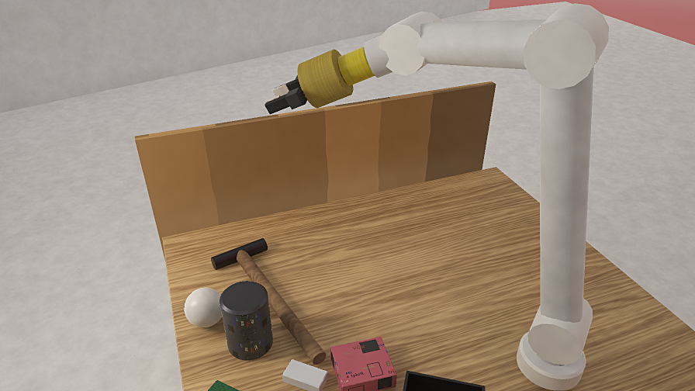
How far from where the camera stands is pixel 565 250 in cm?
69.1

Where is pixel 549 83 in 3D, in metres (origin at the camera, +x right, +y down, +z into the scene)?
(0.225, -0.125, 0.587)

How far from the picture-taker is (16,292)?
2120 millimetres

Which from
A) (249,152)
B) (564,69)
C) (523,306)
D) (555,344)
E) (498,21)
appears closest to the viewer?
(564,69)

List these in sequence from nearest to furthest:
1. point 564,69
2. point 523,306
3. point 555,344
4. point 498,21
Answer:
1. point 564,69
2. point 498,21
3. point 555,344
4. point 523,306

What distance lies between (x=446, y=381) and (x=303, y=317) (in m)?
0.277

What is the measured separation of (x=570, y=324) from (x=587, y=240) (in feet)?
5.993

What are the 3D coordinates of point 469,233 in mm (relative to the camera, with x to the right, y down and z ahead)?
(261, 82, 1123)

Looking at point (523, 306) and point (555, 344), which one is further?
point (523, 306)

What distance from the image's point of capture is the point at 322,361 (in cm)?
84.1

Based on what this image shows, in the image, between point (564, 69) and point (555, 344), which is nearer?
point (564, 69)

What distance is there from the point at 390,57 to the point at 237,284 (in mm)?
423

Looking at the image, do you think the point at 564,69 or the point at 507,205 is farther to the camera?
the point at 507,205

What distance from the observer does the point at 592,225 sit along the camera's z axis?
8.186 ft

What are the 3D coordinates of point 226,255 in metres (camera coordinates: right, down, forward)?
(-0.236, 0.117, 1.024)

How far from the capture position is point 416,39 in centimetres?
74.8

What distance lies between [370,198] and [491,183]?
0.306m

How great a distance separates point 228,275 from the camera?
3.332ft

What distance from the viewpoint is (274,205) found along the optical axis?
1261 millimetres

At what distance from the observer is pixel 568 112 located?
1.985 feet

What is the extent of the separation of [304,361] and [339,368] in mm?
74

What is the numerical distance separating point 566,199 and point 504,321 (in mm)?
336

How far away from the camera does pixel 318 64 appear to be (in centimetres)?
81.3
